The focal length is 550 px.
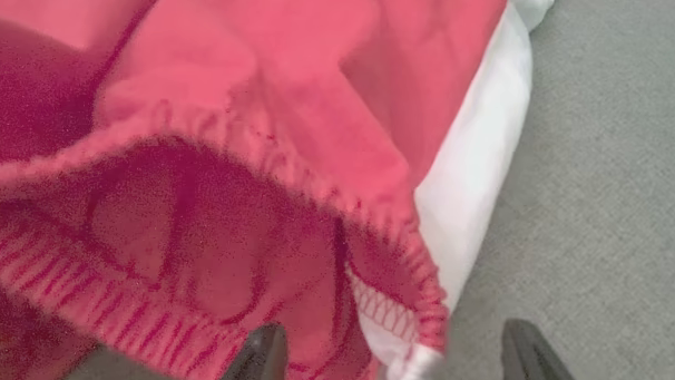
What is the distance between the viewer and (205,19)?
0.137 metres

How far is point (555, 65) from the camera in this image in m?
0.259

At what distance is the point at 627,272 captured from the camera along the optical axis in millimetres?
172

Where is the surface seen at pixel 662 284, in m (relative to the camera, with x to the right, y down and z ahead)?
(0.110, 0.032, 0.173)

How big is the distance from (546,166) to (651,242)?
0.152 feet

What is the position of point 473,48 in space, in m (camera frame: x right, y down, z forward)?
(0.046, -0.047, 0.185)

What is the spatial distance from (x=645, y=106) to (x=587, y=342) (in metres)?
0.147

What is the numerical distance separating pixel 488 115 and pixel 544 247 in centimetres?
4.6

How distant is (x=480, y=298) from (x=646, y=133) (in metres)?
0.137

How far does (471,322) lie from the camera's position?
0.145 metres

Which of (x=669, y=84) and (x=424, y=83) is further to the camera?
(x=669, y=84)

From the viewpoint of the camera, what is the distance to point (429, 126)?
0.157 meters

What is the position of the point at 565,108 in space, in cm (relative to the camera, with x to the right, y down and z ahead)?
(9.8, -3.5, 23.1)

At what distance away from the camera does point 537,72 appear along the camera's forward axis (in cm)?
24.9

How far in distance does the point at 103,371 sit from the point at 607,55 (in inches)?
10.69

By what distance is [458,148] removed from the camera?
155 millimetres

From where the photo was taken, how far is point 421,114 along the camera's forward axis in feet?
0.520

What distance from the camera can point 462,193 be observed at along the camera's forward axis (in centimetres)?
14.4

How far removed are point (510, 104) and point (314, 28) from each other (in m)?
0.068

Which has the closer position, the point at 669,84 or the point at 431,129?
the point at 431,129
